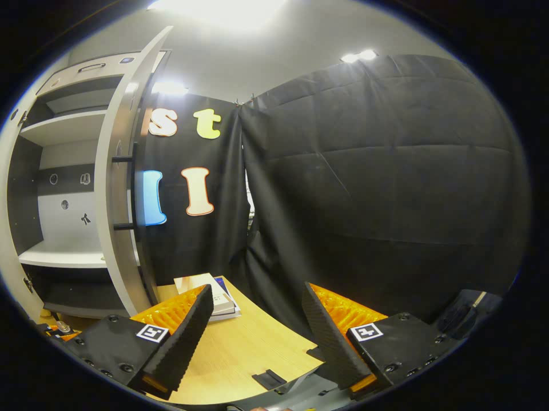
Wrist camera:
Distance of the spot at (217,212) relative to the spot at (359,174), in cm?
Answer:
I'd say 83.0 centimetres.
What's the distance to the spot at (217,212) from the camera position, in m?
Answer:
Around 1.072 metres.
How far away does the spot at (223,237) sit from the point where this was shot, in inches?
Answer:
42.7 inches, roughly.
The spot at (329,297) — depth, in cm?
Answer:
I'd estimate 11.6 centimetres.
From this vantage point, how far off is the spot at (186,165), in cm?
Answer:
Looks like 91.4 centimetres.
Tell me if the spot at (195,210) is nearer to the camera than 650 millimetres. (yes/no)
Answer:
No.
